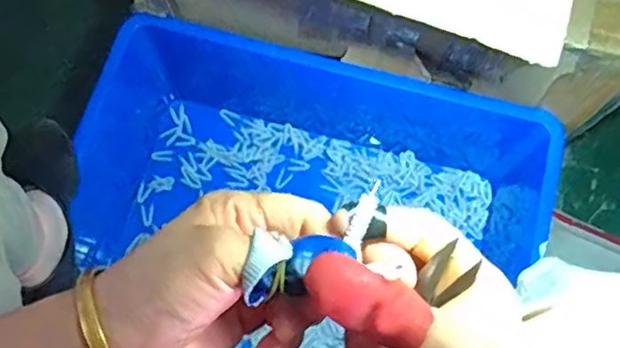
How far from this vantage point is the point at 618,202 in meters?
0.997

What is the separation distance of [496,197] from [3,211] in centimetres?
74.3

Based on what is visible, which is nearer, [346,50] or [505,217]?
[346,50]

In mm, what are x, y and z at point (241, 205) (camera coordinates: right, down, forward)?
(-30, 14, 269)

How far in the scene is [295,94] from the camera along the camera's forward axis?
103.4 centimetres

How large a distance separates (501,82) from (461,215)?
0.273 meters

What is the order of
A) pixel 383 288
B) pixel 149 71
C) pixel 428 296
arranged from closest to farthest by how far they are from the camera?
pixel 383 288 < pixel 428 296 < pixel 149 71

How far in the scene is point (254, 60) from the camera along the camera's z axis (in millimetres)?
1005

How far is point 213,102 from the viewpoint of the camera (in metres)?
1.037

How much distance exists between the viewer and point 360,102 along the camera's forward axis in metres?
1.006

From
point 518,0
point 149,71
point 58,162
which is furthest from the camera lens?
point 149,71

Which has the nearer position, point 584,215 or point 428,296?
point 428,296

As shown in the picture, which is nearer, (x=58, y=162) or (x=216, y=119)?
(x=58, y=162)

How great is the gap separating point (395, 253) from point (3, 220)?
0.330m

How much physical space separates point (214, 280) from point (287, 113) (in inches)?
32.17

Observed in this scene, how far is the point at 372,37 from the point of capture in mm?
778

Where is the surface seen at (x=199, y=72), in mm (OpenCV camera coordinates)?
(-180, -166, 993)

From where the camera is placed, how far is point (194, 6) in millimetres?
772

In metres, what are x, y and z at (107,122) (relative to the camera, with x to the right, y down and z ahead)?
(-0.326, -0.084, 0.983)

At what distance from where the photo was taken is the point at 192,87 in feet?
3.307

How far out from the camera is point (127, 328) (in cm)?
24.0

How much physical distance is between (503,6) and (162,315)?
1.011 ft

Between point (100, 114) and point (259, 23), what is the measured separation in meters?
0.337
